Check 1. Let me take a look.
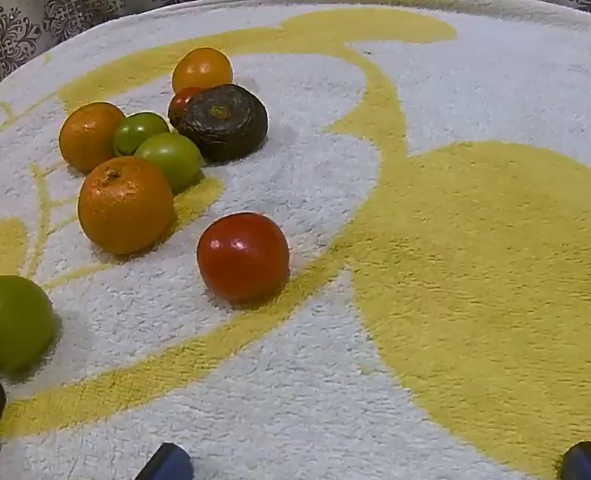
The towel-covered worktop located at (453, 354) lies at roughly 12 cm from the camera.
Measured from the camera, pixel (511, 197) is 17 cm away.
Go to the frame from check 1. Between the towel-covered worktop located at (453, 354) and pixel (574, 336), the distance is 4 cm.
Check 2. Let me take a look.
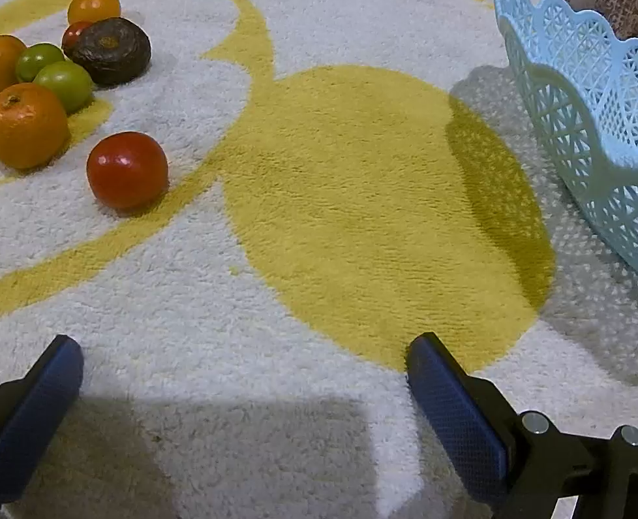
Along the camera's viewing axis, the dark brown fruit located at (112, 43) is 16 cm out.
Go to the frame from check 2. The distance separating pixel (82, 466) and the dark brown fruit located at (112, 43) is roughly 19 cm.
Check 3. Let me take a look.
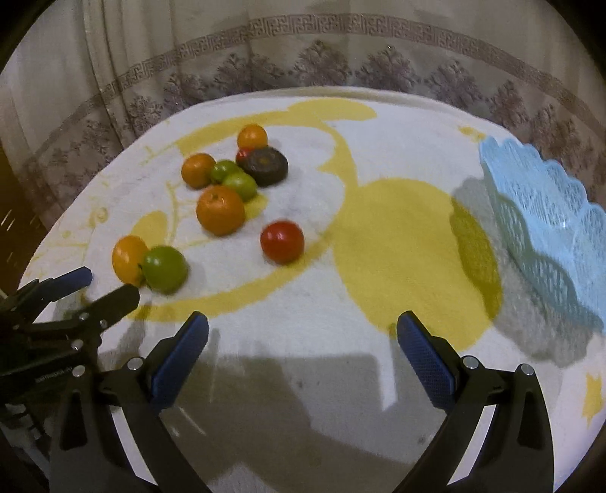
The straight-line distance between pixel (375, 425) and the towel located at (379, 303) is 7 cm.
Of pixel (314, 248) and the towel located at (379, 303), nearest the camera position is the towel located at (379, 303).
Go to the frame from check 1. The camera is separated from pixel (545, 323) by 12 cm.
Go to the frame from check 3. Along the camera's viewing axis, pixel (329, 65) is 40 cm out.
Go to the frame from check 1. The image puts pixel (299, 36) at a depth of 33 cm.
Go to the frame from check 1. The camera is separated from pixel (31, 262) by 19 cm.
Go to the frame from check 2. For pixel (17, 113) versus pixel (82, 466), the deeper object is pixel (17, 113).
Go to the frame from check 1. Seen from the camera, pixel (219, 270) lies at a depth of 14 cm.
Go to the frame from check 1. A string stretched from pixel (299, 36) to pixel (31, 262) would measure 25 cm.
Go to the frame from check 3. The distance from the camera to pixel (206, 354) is 13 cm.
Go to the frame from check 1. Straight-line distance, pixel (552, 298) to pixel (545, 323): 1 cm.
